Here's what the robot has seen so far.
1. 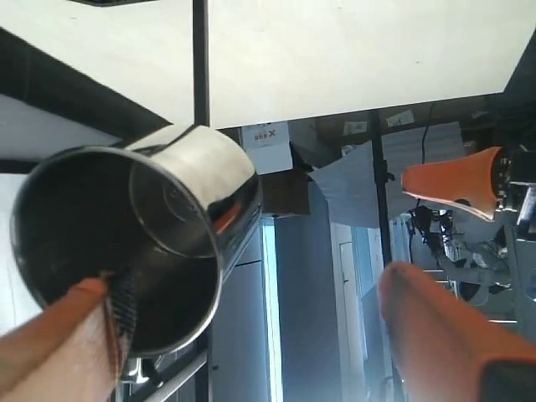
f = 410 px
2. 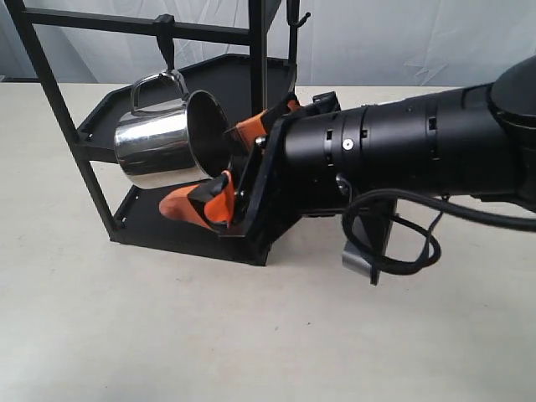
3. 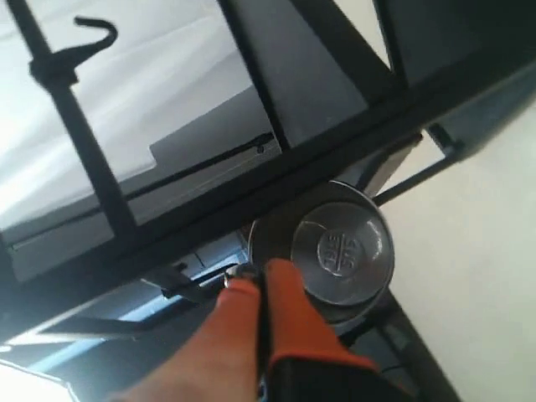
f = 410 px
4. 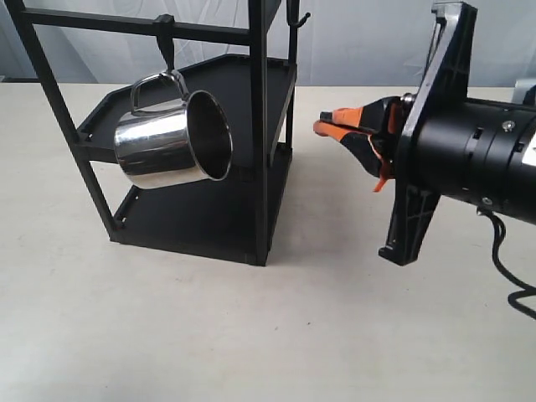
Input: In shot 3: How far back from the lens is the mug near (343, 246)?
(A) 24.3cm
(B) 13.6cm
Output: A
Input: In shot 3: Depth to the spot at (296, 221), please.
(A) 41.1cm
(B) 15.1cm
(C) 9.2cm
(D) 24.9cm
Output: D
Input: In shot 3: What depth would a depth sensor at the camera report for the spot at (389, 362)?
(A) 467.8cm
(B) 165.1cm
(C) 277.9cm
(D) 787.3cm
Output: B
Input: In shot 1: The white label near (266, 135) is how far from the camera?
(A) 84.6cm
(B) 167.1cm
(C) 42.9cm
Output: B
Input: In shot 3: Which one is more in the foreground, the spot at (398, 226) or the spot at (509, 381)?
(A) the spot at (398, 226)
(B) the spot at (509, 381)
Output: B
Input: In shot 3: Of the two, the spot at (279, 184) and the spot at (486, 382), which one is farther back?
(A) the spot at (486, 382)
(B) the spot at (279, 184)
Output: A
